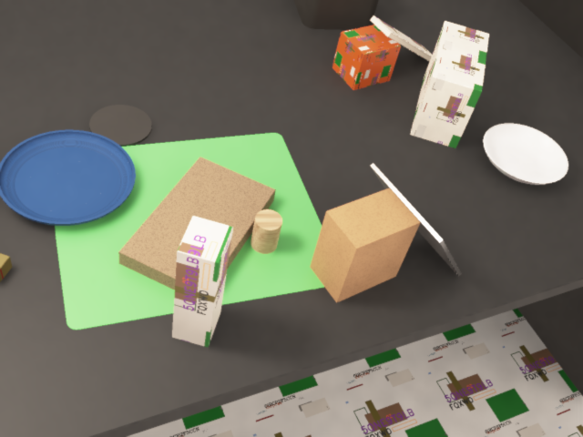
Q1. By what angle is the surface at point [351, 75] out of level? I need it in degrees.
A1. 90

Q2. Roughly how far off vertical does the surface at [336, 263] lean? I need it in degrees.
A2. 0

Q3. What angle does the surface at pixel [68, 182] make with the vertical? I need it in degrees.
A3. 90

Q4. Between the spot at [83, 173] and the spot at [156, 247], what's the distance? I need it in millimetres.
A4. 192

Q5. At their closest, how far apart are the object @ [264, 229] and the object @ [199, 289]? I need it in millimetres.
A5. 117

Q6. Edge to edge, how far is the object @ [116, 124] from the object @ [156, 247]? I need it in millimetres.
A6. 105

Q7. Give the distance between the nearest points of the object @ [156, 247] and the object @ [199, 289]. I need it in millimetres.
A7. 6

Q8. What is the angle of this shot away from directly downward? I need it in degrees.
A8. 43

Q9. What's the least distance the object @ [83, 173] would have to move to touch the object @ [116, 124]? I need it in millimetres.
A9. 12

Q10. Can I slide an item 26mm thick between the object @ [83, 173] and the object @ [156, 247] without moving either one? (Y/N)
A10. Y

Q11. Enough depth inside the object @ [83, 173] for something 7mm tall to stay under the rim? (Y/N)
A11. Y

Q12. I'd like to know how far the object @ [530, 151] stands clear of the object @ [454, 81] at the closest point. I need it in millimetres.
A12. 38

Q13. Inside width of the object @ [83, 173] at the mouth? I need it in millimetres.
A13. 183

